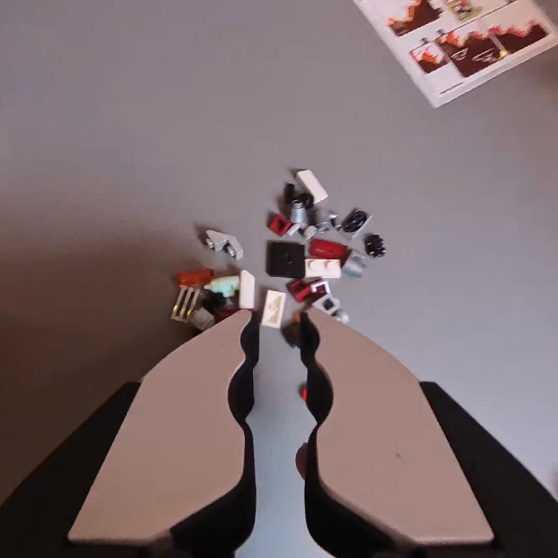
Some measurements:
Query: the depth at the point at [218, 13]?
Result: 241 millimeters.
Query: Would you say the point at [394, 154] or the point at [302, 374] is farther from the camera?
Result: The point at [394, 154].
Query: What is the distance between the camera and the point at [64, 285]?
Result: 182 millimeters.
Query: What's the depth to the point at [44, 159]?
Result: 202 millimeters.
